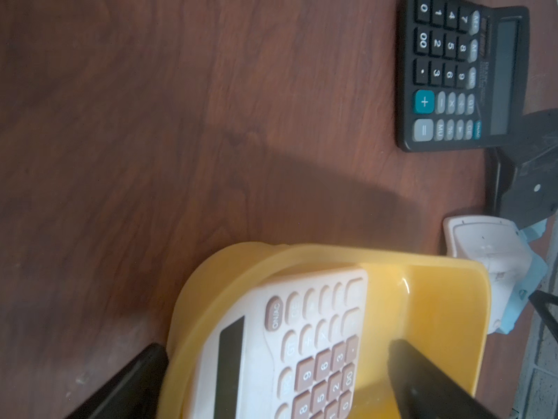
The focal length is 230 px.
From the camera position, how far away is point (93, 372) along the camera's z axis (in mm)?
109

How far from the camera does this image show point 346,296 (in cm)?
13.5

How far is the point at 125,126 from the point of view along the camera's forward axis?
10.8 centimetres

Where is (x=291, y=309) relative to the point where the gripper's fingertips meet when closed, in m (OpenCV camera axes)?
(0.005, -0.008, 0.017)

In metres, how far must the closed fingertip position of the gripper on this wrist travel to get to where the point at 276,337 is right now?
0.014

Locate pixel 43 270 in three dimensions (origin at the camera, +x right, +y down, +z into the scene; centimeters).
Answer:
(-9.8, 2.4, 9.7)

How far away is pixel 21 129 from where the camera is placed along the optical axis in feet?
0.299

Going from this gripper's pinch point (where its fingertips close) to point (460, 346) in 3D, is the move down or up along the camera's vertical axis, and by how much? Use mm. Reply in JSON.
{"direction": "down", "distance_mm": 56}

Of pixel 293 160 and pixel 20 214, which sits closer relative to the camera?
pixel 20 214

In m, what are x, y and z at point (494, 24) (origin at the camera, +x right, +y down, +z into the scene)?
(0.196, -0.157, 0.217)

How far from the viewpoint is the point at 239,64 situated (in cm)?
13.2

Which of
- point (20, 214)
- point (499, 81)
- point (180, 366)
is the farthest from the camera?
point (499, 81)

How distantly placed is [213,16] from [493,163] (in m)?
0.355

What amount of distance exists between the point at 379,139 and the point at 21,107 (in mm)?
212

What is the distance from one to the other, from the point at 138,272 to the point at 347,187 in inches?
5.78

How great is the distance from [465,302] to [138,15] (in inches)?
11.07

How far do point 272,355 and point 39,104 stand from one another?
13.8 centimetres

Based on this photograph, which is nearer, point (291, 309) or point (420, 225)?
point (291, 309)

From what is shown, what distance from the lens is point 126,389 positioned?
0.070 meters

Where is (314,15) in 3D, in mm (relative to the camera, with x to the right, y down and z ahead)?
(23, -117, 154)

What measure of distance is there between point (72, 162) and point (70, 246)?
34 mm

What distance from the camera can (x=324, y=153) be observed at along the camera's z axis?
168mm

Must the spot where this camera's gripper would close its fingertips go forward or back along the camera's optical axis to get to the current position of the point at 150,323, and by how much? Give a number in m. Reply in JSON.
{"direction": "forward", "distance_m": 0.026}

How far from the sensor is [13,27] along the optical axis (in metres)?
0.088

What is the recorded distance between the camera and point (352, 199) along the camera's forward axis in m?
0.187

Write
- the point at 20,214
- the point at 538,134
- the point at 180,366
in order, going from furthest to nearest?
1. the point at 538,134
2. the point at 20,214
3. the point at 180,366

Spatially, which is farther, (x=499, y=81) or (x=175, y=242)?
(x=499, y=81)
